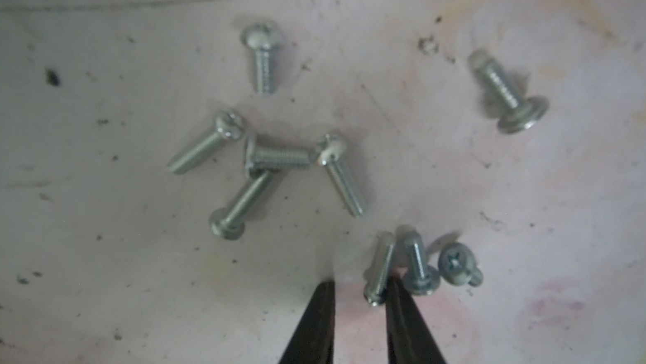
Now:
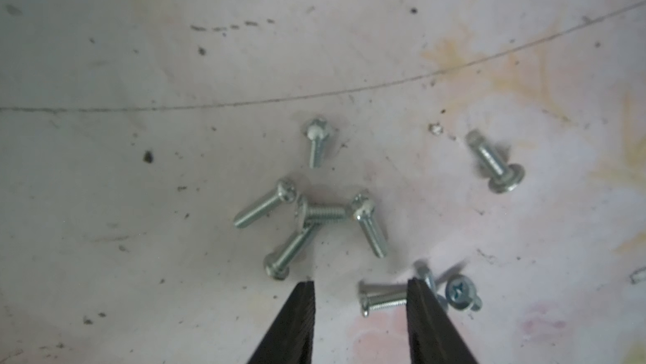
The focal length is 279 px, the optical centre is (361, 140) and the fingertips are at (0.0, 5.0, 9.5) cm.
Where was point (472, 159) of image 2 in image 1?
[477, 91]
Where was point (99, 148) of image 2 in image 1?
out of view
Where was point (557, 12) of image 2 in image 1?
out of view
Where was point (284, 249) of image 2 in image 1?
[236, 203]
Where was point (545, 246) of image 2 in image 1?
[567, 211]
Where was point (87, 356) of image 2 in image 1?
[31, 319]
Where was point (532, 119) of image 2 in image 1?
[563, 34]
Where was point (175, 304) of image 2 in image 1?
[118, 265]
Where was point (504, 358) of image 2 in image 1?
[508, 341]
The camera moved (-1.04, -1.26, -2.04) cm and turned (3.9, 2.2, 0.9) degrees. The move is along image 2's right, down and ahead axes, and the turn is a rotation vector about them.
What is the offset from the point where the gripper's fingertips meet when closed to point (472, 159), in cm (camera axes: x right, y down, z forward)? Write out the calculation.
Same point in image 1: (477, 91)
Lens distortion: small
Corrected for the turn = (477, 91) rotated by (-3.9, -2.2, -0.9) degrees = (463, 109)
Parallax in y = 109 - 159 = -50 px
Pixels from centre = 109 - 140 = -31 px
Depth = (focal length × move down - pixels from centre × move ahead) / parallax = (279 × (-1.26) - (-31) × (-2.04)) / (-50) = (-351.54 - 63.24) / (-50) = -414.78 / (-50) = 8.3 cm
Right of the camera = (x - centre x) × depth / focal length = (472 - 361) × 8.3 / 279 = 3.3 cm
Down from the camera = (y - centre y) × depth / focal length = (159 - 140) × 8.3 / 279 = 0.6 cm
From the fingertips = (right, down, depth) - fingertips = (3.3, 0.6, 8.3) - (0.0, 5.0, 9.5) = (3.3, -4.4, -1.2) cm
Between the fingers? no
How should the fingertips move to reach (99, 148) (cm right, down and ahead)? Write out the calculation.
Same point in image 1: out of view, so can't triangulate
Depth by eye ≈ 8.0 cm
Right of the camera = (x - centre x) × depth / focal length = (99 - 361) × 8.0 / 279 = -7.5 cm
Down from the camera = (y - centre y) × depth / focal length = (148 - 140) × 8.0 / 279 = 0.2 cm
From the fingertips = (right, down, depth) - fingertips = (-7.5, 0.2, 8.0) - (0.0, 5.0, 9.5) = (-7.5, -4.8, -1.5) cm
Between the fingers? no
